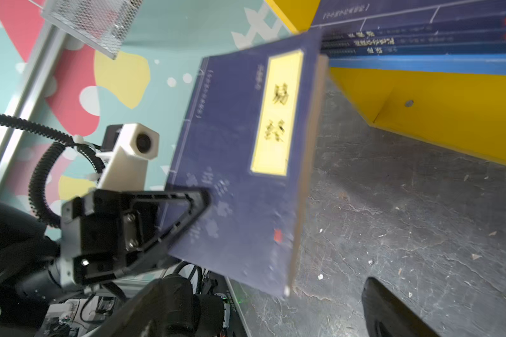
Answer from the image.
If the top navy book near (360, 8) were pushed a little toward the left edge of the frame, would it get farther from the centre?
no
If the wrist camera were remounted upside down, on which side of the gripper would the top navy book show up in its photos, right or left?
left
